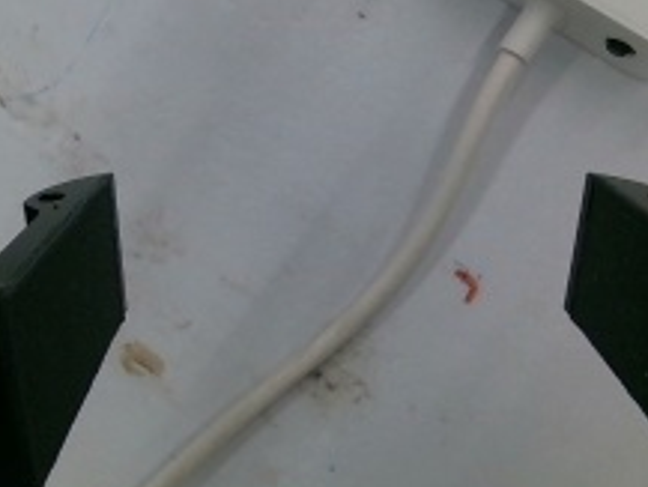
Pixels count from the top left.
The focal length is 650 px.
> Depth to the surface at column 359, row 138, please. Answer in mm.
about 211 millimetres
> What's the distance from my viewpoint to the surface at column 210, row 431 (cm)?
about 22.1 centimetres
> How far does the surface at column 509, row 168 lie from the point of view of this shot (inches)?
about 8.2 inches
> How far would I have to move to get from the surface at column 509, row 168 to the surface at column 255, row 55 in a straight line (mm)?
about 90 millimetres
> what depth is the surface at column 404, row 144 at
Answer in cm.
about 21.0 centimetres
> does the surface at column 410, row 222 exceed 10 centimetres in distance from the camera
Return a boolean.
true
